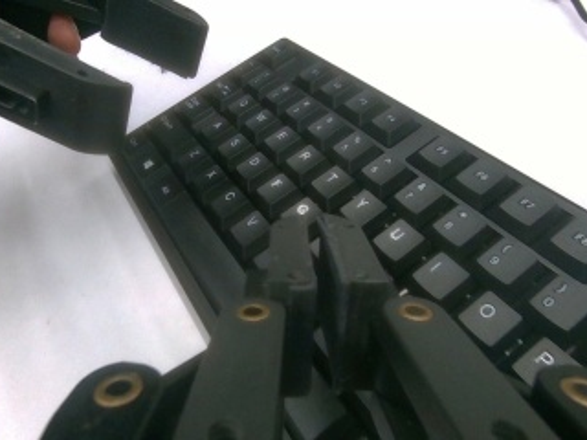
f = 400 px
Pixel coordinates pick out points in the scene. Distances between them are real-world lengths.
the point at (x=63, y=387) ↔ the point at (x=450, y=175) distance = 17.6 cm
closest between the point at (x=246, y=105) and the point at (x=483, y=398) = the point at (x=483, y=398)
the point at (x=246, y=105) to the point at (x=534, y=46) straight line = 16.3 cm
d(the point at (x=483, y=398), the point at (x=509, y=85)) = 20.6 cm
the point at (x=534, y=46) compared to the point at (x=450, y=175), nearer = the point at (x=450, y=175)
camera range to the point at (x=63, y=387) = 15.6 cm
measured depth of the point at (x=509, y=85) = 21.1 cm
